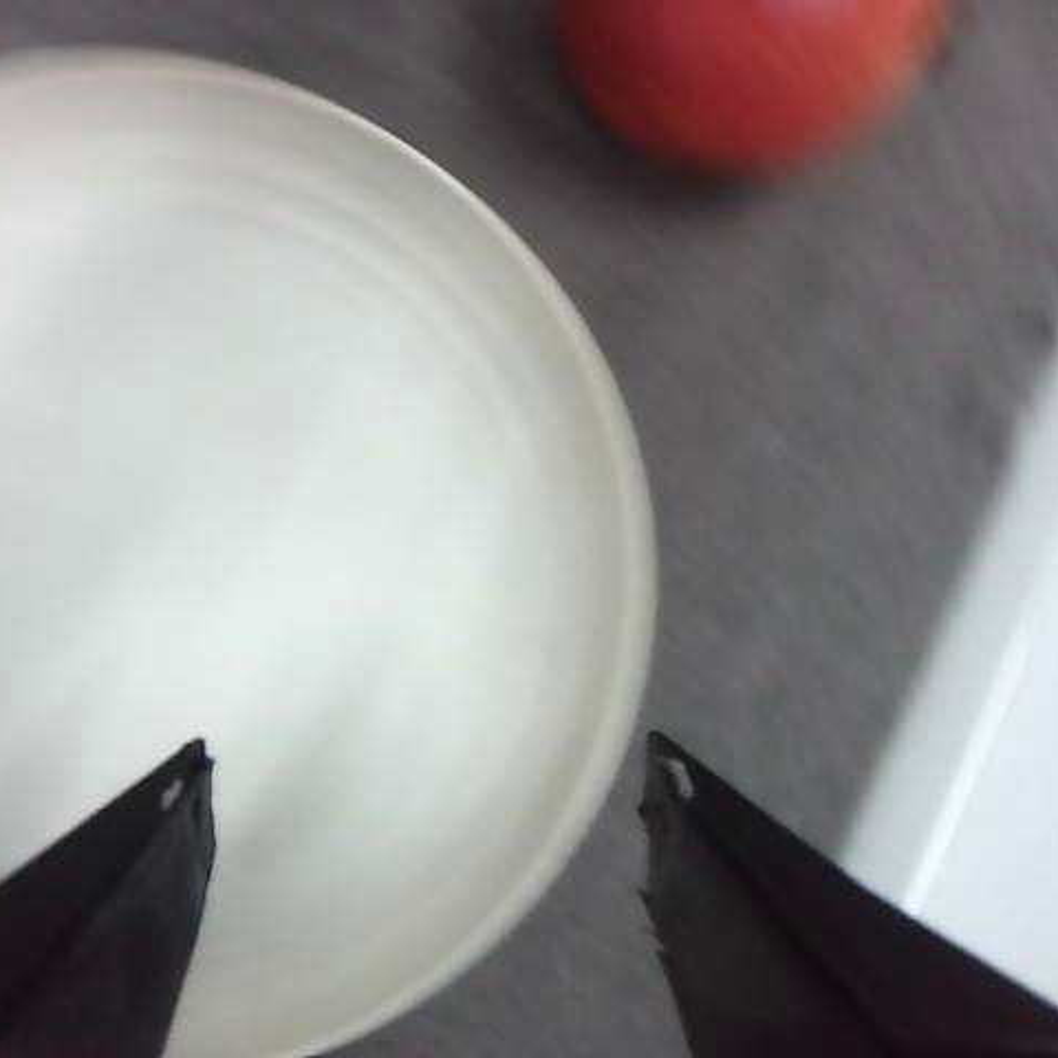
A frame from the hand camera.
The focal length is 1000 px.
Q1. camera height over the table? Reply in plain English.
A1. The camera is at 0.226m.

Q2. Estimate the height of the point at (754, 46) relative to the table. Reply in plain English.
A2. It's 0.054m up.

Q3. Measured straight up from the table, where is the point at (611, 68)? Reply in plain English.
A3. It's 0.033m up.

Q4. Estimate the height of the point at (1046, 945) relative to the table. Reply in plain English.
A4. Its height is 0.000m.

